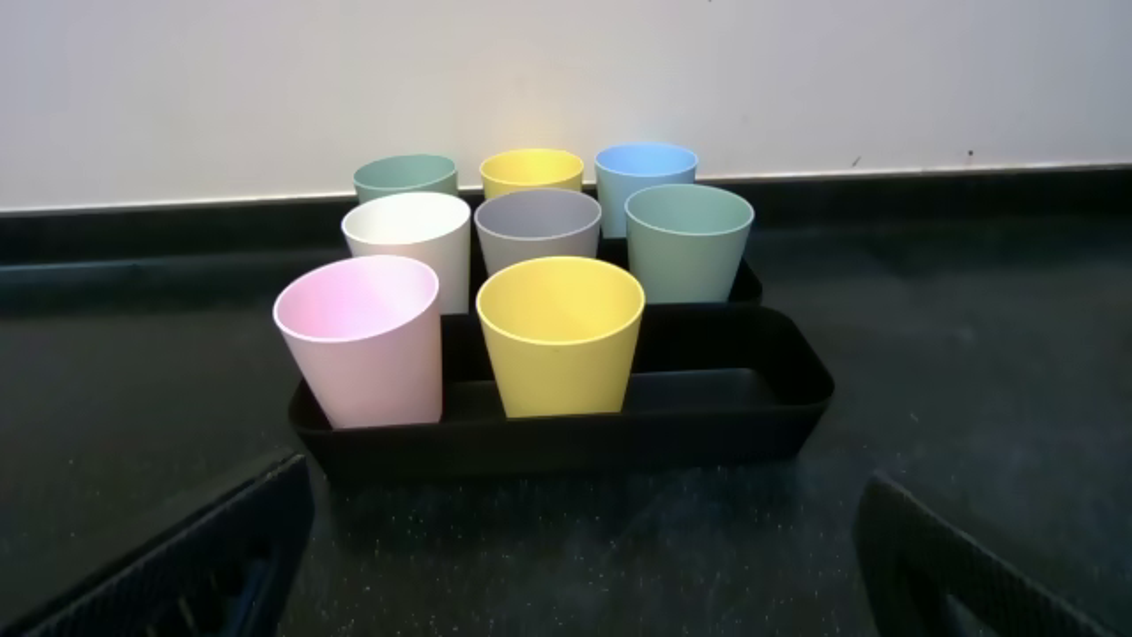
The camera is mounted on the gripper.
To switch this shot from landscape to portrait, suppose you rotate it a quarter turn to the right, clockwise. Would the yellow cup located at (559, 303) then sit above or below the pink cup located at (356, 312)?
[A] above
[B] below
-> B
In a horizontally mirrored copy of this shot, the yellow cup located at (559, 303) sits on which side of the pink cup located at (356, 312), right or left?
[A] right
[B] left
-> B
